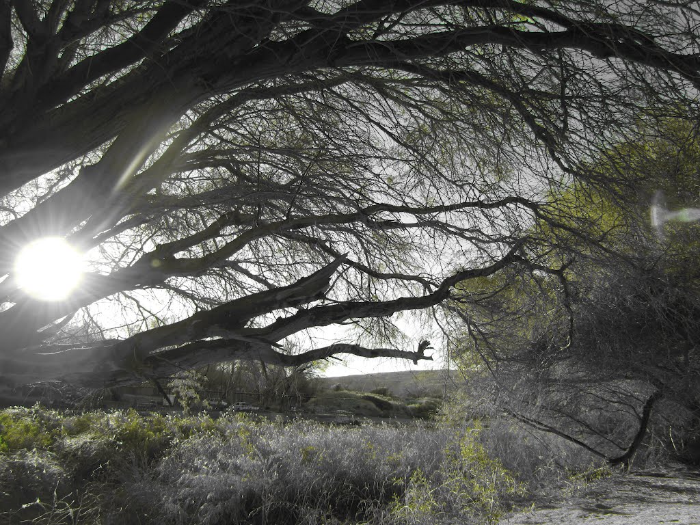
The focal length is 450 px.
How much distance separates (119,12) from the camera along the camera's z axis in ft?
8.26

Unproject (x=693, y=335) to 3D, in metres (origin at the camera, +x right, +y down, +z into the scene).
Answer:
(5.02, 1.07, 6.59)

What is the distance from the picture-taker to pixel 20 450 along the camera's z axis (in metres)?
6.08

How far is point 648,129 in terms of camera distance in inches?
141

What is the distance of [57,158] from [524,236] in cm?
346

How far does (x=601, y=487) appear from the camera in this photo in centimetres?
735

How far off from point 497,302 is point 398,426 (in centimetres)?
911

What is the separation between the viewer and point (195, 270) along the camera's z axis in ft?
12.6

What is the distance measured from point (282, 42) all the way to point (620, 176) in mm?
2553

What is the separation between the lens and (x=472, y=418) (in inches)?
431

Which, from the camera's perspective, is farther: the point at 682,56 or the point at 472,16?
the point at 472,16

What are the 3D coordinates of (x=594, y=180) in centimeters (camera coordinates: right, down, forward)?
(176, -59, 324)

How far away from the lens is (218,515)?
16.9 ft

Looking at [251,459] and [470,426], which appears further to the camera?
[470,426]

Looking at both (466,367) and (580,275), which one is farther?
(466,367)

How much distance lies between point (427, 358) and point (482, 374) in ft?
16.4

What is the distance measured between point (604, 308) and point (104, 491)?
6964mm

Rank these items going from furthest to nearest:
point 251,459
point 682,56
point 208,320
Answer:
1. point 251,459
2. point 208,320
3. point 682,56

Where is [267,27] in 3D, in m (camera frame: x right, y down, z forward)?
(-0.47, -1.36, 2.59)

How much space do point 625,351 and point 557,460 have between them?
352cm

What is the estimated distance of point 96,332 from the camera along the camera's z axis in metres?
6.26

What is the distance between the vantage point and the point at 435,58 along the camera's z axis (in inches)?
117

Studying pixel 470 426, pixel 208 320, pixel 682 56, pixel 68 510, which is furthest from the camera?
pixel 470 426
